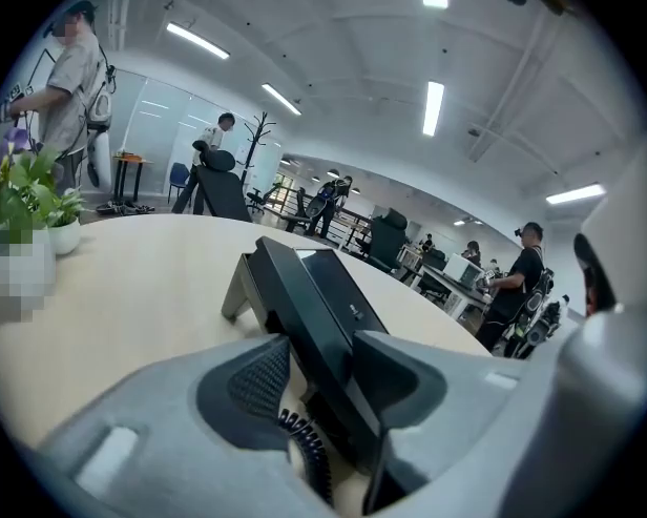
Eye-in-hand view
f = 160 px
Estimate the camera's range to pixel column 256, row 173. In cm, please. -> Approximately 428.1 centimeters
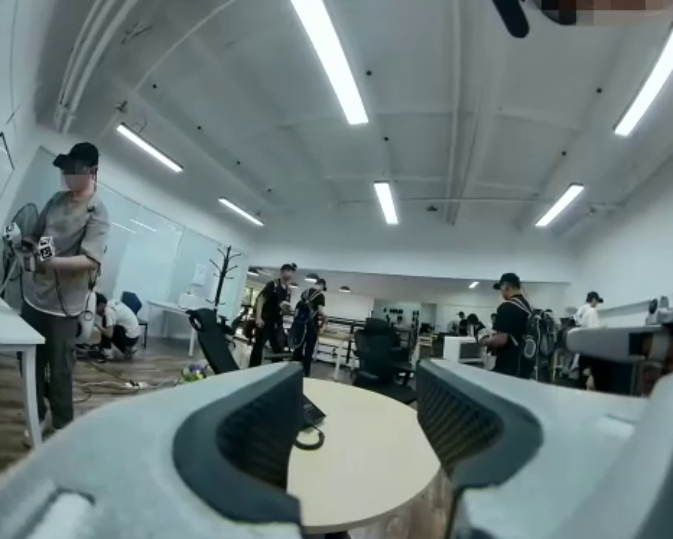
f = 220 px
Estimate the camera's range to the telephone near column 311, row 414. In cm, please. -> Approximately 67.8 centimeters
